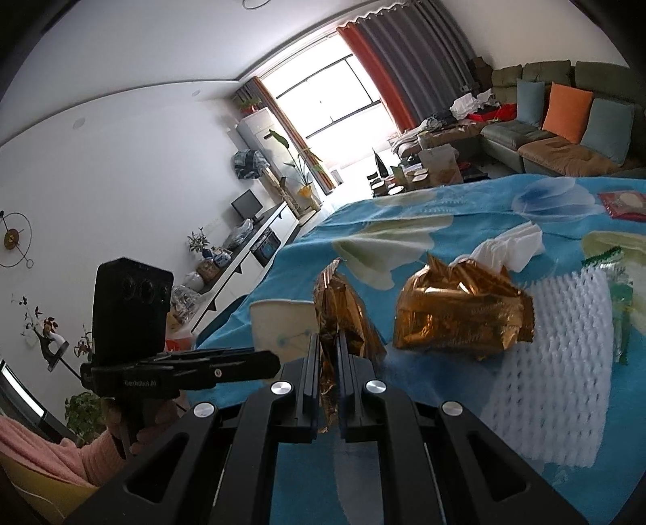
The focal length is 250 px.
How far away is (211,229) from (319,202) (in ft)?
5.57

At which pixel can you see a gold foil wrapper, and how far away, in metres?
[339,307], 0.137 metres

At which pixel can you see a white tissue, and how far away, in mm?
(509, 246), 146 mm

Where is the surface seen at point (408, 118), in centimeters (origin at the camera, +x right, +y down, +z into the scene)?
(117.8, -228.5, 283.2)

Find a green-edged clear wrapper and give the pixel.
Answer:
(614,291)

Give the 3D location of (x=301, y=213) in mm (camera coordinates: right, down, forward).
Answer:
(-326, -927, 3371)

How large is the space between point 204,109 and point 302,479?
3.85m

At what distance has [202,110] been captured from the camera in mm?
2495

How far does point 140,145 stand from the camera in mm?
1700

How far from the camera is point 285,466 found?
0.483 ft

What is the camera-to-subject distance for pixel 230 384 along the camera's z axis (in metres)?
0.25

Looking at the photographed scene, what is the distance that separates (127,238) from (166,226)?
0.41m

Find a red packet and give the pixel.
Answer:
(622, 202)

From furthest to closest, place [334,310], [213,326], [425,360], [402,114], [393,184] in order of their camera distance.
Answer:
[402,114]
[393,184]
[213,326]
[425,360]
[334,310]

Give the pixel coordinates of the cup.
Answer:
(279, 327)

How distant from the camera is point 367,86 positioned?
2.95 meters

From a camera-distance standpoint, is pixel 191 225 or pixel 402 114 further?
pixel 402 114

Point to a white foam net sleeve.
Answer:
[561, 364]

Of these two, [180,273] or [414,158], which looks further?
[180,273]

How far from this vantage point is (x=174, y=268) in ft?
6.09

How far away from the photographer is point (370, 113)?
3.32 m

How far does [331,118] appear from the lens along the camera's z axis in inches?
134.48

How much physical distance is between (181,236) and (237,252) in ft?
1.89
